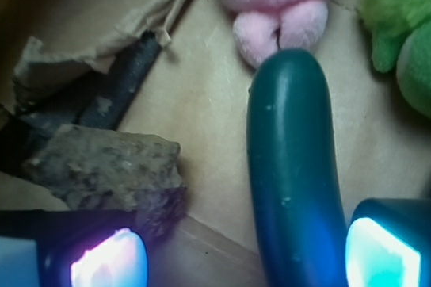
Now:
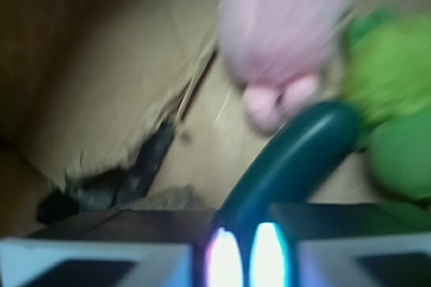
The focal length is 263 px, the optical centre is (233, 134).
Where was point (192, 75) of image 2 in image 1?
out of view
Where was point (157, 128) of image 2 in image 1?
[137, 37]
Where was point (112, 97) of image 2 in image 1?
[86, 10]
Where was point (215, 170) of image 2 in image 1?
[207, 96]
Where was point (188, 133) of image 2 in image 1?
[176, 52]
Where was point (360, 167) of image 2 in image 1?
[381, 97]
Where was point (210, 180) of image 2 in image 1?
[200, 107]
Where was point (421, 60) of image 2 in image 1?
out of view
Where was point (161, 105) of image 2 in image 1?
[144, 11]
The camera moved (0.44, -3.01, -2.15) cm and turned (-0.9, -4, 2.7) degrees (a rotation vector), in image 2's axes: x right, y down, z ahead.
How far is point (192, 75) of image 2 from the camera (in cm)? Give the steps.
Match in image 1: out of view, so can't triangulate
Depth: about 11.6 cm
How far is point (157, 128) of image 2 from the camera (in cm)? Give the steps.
Match in image 1: (137, 37)
Lens distortion: small
Corrected for the turn = (137, 37) rotated by (0.9, 4, -2.7) degrees = (152, 39)
Shift in y = 39 - 128 = -89 px
Pixels from centre = 39 - 134 = -95 px
Depth = (focal length * move down - pixels from centre * move ahead) / shift = (263 * (-3.01) - (-95) * (-2.15)) / (-89) = (-791.63 - 204.25) / (-89) = -995.88 / (-89) = 11.2 cm
